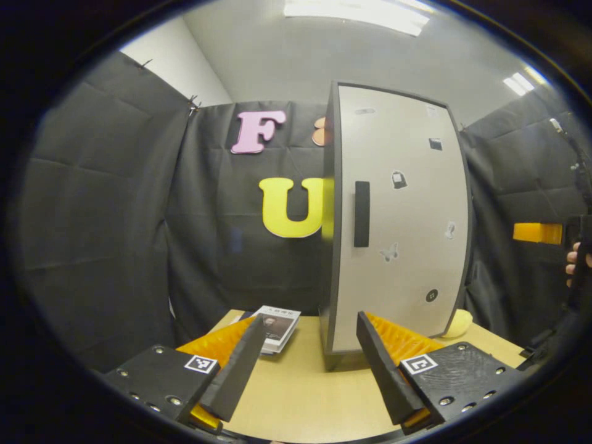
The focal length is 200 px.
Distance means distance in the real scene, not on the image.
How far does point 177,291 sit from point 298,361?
71.3 centimetres

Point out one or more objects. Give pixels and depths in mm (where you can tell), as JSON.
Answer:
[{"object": "cabinet", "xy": [394, 228], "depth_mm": 411}, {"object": "booklet", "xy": [277, 325], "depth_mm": 620}, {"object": "worktop", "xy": [299, 401]}]

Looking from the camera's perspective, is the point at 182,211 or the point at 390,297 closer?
the point at 390,297

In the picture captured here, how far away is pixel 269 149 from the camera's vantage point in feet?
3.378

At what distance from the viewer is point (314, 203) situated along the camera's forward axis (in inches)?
38.27

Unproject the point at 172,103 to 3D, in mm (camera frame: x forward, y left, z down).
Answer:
(803, 759, -798)

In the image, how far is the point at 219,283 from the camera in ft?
3.027

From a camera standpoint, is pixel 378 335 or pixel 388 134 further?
pixel 388 134

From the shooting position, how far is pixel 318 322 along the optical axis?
0.829 m

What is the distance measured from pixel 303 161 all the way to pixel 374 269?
2.621ft

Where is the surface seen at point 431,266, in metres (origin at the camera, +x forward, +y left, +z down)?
(0.397, -0.335, 0.127)

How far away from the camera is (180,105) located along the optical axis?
87.9 cm

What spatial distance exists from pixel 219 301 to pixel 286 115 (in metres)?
1.301

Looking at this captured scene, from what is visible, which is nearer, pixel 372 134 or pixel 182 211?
pixel 372 134

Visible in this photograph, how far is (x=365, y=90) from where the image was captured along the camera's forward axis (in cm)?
42.9

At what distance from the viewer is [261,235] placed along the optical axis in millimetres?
945

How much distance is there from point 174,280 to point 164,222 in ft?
1.102

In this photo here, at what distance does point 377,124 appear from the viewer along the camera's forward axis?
0.424 meters
